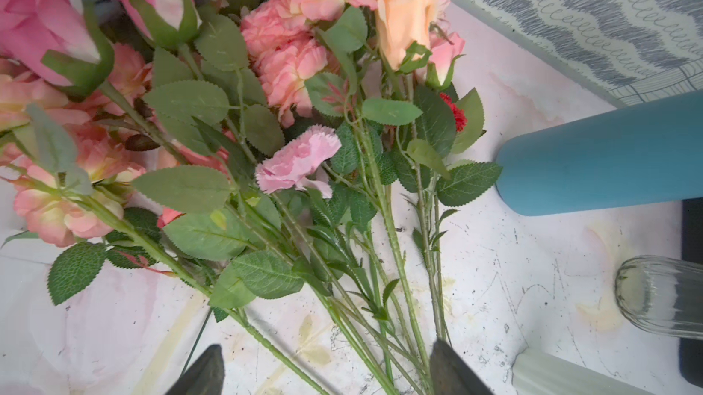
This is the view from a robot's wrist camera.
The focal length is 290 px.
the depth move for the pale pink bloom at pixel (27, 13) to reach the matte teal cylindrical vase, relative to the camera, is farther
To place the matte teal cylindrical vase at the pale pink bloom, the robot would have to move it horizontally to the left in the image.
The vertical direction in the image that takes the gripper away from the matte teal cylindrical vase is down.
The vertical direction in the picture that takes the matte teal cylindrical vase to the pale pink bloom is up.
